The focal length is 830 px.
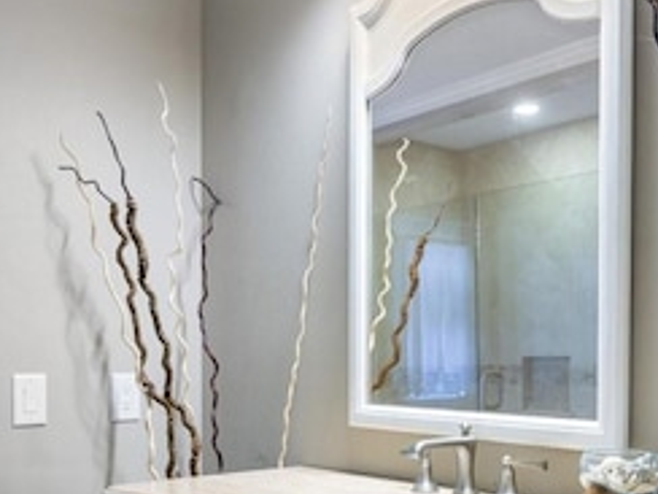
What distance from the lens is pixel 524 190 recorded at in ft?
5.36

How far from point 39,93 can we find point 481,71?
117cm

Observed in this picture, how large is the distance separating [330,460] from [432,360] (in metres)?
0.42

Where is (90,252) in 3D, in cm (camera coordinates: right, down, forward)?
(-64, 2, 227)

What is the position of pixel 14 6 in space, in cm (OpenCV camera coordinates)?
(-80, -59, 224)

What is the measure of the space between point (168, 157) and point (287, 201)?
0.46m

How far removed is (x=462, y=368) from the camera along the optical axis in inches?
67.9

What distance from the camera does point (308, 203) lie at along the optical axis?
217 centimetres

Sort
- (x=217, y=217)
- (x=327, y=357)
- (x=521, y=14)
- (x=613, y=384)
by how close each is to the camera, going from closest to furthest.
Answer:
(x=613, y=384) → (x=521, y=14) → (x=327, y=357) → (x=217, y=217)

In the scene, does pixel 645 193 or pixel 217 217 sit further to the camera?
pixel 217 217

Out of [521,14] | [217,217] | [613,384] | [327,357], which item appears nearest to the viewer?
[613,384]

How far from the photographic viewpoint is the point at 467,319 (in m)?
1.73

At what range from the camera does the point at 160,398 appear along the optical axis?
7.02 feet

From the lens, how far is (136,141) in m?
2.43

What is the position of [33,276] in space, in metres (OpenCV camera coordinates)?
(-0.76, 0.09, 2.15)

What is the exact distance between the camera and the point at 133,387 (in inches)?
90.3

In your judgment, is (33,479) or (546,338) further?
(33,479)

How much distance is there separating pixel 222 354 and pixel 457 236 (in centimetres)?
92

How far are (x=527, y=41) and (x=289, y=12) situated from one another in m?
0.82

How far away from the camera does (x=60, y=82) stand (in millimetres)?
2291

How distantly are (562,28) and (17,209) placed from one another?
1380 millimetres

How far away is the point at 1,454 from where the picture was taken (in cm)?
203

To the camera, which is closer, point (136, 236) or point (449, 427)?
point (449, 427)
